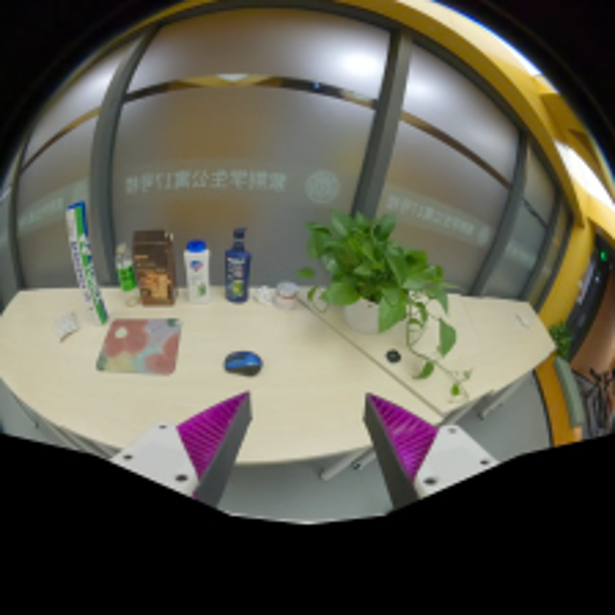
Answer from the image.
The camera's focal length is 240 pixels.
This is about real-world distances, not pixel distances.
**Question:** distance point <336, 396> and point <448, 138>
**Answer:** Around 107.0 cm

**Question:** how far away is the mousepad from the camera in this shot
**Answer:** Around 53.4 cm

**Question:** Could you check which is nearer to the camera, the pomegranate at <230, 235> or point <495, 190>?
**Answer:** Pomegranate not found

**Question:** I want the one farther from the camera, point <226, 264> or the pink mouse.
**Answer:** Pink mouse not found

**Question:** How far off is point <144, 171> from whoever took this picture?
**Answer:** Around 57.4 cm

